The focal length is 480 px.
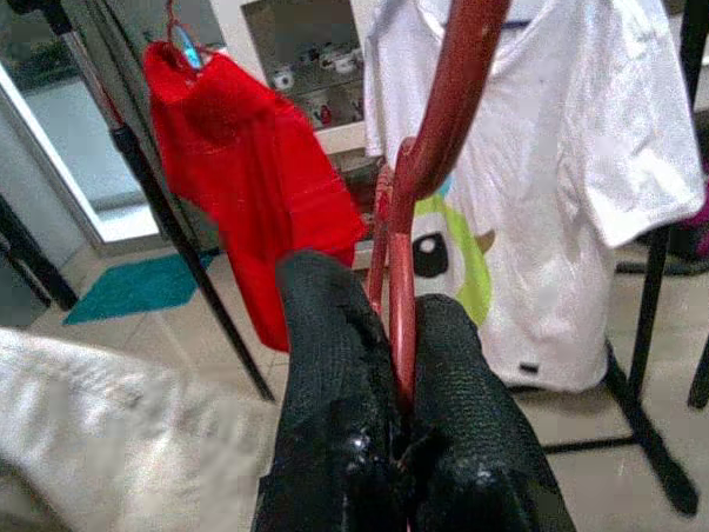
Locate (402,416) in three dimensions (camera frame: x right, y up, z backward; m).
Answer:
(0.007, -0.021, -0.067)

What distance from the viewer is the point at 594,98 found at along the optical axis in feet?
1.505

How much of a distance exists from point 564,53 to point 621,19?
0.057 metres

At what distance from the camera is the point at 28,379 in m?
0.226

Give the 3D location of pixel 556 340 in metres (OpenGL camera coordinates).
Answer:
(0.307, -0.113, -0.720)

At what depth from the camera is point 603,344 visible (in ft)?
2.320

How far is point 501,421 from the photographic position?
0.062 metres

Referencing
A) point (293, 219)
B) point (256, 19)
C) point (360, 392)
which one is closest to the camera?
point (360, 392)

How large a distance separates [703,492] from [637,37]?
2.383ft

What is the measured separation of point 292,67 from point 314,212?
711 millimetres

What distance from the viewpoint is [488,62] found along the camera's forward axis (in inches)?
2.42

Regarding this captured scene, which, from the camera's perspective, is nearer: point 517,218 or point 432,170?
point 432,170

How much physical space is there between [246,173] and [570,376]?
1.902 ft

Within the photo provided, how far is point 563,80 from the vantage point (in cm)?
48.3

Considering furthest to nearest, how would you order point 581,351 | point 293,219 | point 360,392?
point 581,351 > point 293,219 > point 360,392

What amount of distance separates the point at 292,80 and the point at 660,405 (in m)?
1.019

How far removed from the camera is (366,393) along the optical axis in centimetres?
6.2

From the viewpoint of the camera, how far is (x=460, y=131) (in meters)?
0.068

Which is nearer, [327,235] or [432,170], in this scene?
[432,170]

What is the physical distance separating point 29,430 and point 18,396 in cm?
1.7

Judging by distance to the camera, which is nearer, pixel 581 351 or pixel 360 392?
pixel 360 392

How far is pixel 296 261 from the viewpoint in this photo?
91 millimetres

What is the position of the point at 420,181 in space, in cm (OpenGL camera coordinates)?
(1.1, 1.4, -7.6)
